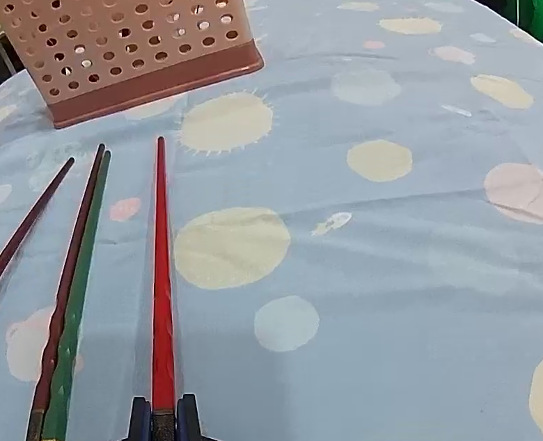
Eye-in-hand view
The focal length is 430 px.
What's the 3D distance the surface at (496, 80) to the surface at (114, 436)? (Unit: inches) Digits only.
13
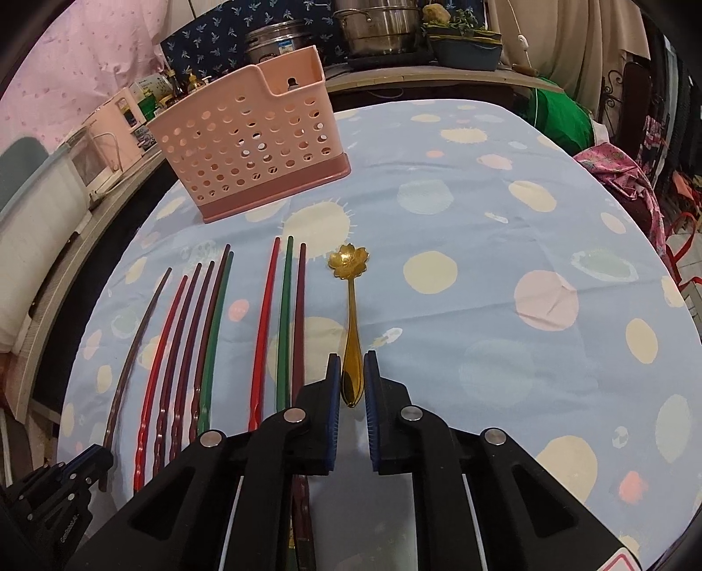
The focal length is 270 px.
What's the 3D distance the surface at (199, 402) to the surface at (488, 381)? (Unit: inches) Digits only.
7
